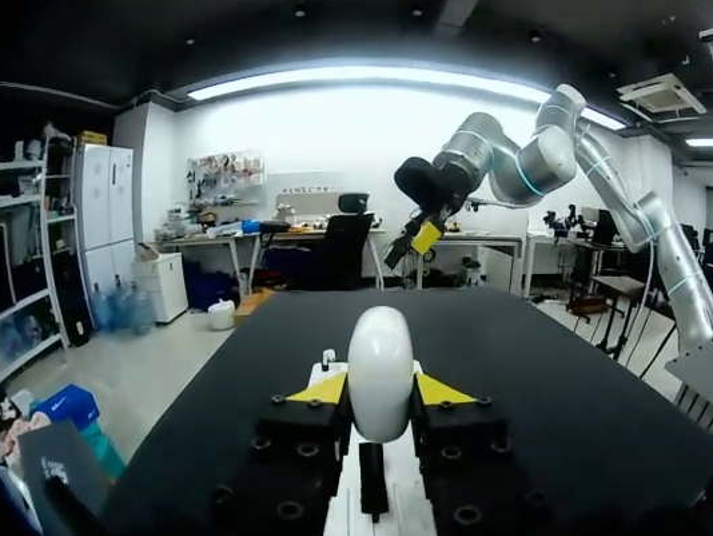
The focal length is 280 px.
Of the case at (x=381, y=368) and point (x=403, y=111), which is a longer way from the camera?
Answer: point (x=403, y=111)
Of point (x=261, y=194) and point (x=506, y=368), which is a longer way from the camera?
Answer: point (x=261, y=194)
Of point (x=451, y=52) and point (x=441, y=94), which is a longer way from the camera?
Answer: point (x=441, y=94)
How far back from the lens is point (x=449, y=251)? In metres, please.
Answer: approximately 3.23 m
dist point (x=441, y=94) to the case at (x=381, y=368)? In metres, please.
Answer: approximately 3.67 m
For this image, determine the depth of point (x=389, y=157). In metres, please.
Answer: approximately 3.03 m
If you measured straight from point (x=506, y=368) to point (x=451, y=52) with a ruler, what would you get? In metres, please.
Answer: approximately 3.25 m
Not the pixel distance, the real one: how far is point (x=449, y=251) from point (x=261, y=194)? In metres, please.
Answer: approximately 2.35 m
